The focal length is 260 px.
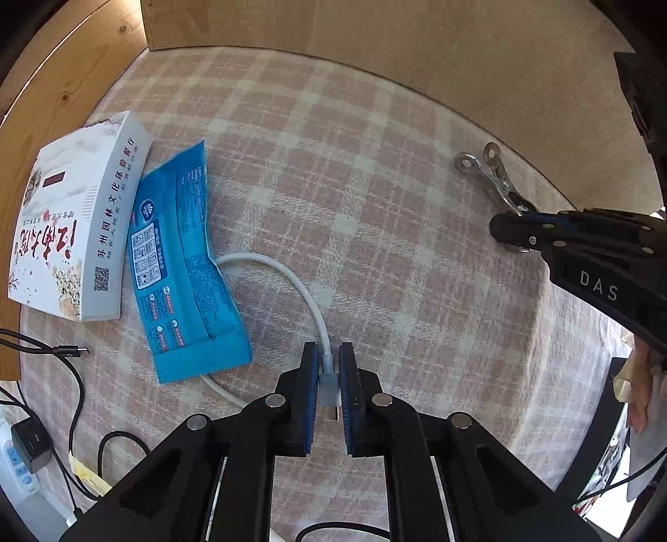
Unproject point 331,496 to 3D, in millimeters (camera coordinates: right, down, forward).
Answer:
(1, 146, 130)

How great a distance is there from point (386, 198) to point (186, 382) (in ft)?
0.562

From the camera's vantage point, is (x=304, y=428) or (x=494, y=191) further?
(x=494, y=191)

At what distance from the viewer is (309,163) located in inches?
6.01

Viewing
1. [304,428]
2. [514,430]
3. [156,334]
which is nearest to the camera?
[304,428]

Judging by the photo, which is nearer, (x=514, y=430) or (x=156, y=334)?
(x=156, y=334)

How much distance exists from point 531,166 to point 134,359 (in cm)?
38.6

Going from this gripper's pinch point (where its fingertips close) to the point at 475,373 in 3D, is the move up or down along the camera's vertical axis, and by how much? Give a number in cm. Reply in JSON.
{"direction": "down", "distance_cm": 2.8}

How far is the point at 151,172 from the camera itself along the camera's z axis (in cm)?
13.7

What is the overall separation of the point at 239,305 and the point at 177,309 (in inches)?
1.48

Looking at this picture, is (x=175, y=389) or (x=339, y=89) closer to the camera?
(x=175, y=389)

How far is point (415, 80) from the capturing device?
16.2 cm

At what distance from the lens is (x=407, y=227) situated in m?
0.154

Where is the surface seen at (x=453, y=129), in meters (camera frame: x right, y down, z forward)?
(0.105, -0.128, 0.170)

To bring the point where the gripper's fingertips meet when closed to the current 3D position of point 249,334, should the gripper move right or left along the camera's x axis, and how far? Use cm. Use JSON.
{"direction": "left", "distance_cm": 4.6}

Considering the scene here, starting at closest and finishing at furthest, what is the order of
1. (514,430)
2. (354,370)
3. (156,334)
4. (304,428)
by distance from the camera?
1. (304,428)
2. (354,370)
3. (156,334)
4. (514,430)

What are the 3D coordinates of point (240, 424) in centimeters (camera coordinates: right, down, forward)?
(-2.6, 4.2, 6.4)

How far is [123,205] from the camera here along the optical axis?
4.91 inches

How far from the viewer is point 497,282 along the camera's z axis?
0.512 ft

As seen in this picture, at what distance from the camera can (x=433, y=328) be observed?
0.148 meters

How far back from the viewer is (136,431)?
12.3 cm

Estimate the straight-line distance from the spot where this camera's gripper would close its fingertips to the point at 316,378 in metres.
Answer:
0.031

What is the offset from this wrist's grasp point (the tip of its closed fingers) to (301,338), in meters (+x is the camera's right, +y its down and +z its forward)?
(-0.016, -0.003, 0.012)

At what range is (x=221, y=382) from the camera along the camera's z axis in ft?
0.445

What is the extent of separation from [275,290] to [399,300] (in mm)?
73

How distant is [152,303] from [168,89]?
19.5 centimetres

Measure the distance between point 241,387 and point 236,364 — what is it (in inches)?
0.74
